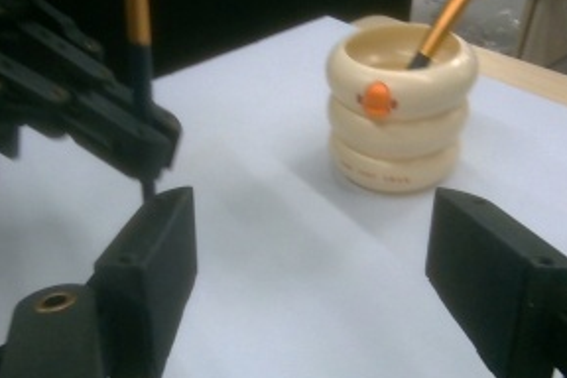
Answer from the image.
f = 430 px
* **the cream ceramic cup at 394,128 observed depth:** 282 mm
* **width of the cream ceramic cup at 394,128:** 96 mm
